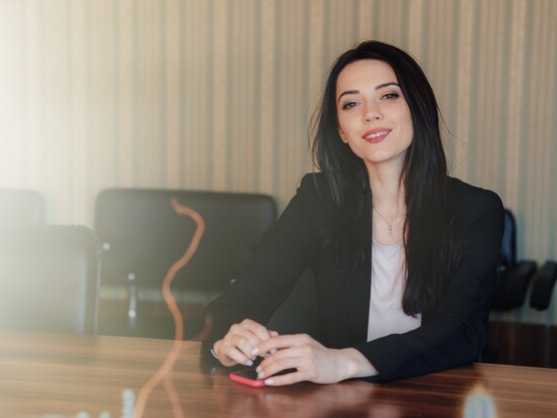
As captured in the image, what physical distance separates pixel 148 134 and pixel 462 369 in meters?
2.83

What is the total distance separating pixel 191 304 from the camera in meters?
4.12

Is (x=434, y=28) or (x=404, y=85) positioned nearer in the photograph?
(x=404, y=85)

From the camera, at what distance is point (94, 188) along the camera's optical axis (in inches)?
170

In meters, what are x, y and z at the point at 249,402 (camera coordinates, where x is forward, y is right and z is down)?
(1.46, -0.05, 0.34)

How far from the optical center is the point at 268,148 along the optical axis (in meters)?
4.15

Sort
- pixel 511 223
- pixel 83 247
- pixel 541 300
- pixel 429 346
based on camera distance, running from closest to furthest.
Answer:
1. pixel 429 346
2. pixel 83 247
3. pixel 541 300
4. pixel 511 223

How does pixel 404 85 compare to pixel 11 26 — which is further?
pixel 11 26

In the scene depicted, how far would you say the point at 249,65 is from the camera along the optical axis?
163 inches

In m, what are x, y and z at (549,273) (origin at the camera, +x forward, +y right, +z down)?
(3.48, 1.15, 0.27)

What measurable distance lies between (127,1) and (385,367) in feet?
10.2

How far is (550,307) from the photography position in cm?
391

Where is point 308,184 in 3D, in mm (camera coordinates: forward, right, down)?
(2367, 85, -69)

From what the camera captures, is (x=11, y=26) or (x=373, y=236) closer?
(x=373, y=236)

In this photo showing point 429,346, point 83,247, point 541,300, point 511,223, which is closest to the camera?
point 429,346

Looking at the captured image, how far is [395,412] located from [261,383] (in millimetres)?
282

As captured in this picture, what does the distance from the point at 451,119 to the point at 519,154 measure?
362 millimetres

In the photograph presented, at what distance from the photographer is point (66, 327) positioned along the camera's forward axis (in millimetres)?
2095

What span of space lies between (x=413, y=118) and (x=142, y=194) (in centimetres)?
204

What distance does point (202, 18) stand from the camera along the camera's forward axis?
13.6 ft

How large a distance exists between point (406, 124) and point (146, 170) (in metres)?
2.28

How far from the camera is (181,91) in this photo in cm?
419

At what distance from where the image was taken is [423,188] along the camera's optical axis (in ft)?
7.35
